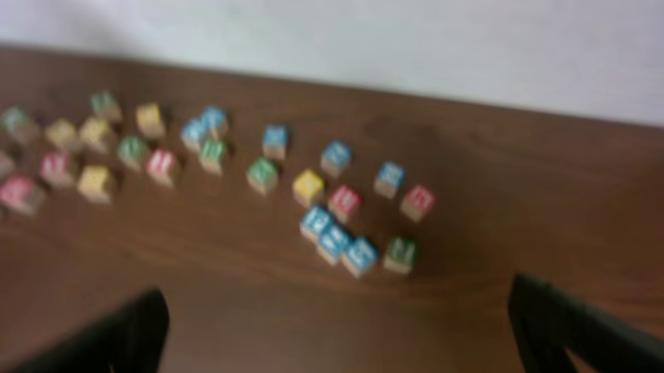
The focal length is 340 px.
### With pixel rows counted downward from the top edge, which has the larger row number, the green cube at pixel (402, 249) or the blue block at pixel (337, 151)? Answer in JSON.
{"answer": "the green cube"}

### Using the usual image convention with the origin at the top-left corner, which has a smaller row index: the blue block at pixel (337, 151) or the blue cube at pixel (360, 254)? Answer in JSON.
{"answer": "the blue block"}

